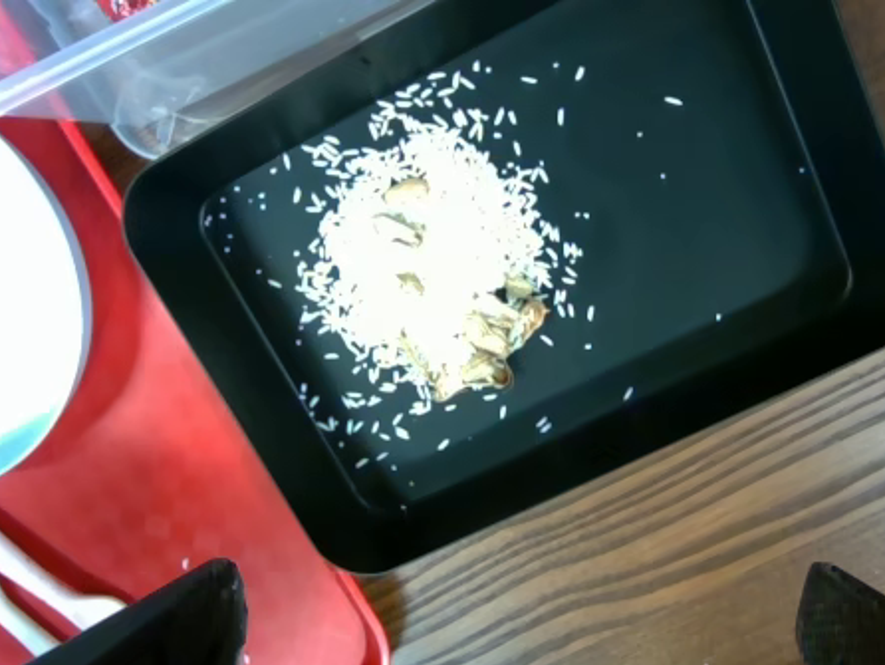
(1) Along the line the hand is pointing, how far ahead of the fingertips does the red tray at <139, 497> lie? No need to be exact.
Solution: ~18cm
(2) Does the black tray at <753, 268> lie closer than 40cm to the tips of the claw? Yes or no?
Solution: yes
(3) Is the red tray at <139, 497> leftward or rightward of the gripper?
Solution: left
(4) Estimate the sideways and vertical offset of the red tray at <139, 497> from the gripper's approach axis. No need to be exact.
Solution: left: 18cm; down: 12cm
